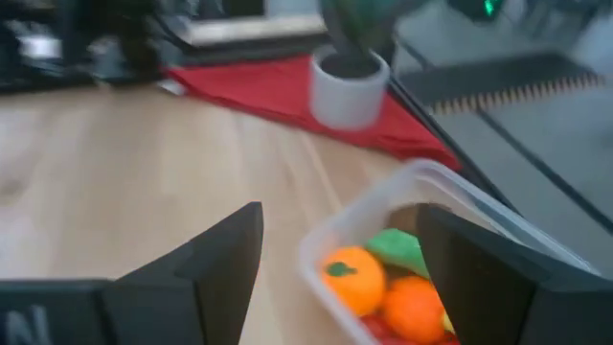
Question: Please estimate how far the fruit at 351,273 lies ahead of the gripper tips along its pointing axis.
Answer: 10.2 cm

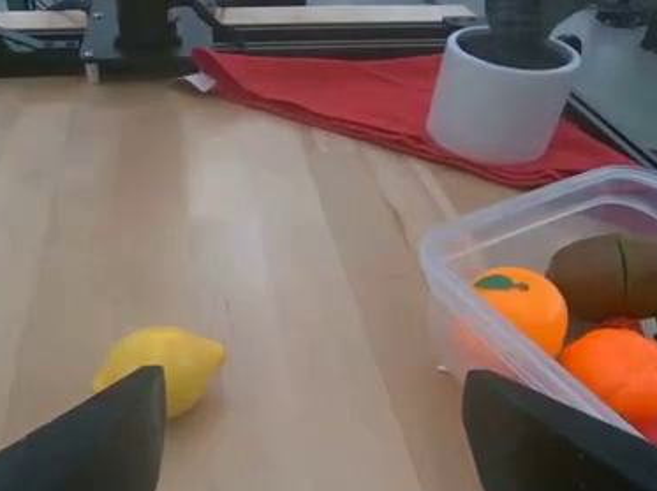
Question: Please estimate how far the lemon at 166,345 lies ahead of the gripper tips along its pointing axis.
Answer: 14.1 cm

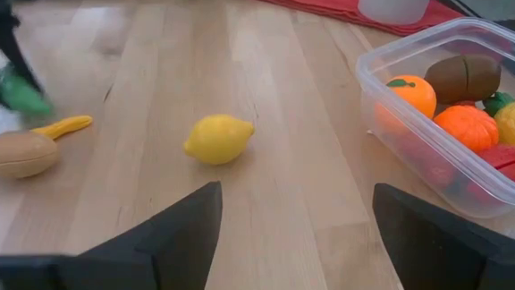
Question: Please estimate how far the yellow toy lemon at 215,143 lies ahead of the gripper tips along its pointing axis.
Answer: 13.3 cm

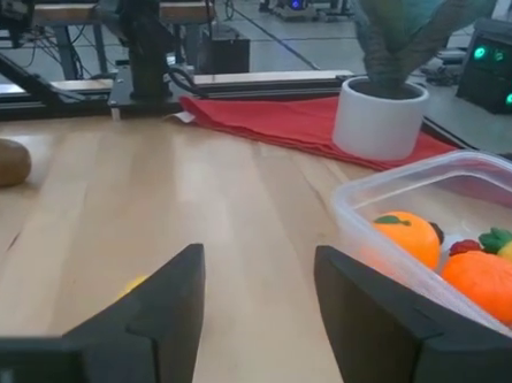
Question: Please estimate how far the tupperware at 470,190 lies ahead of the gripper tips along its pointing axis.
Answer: 23.3 cm

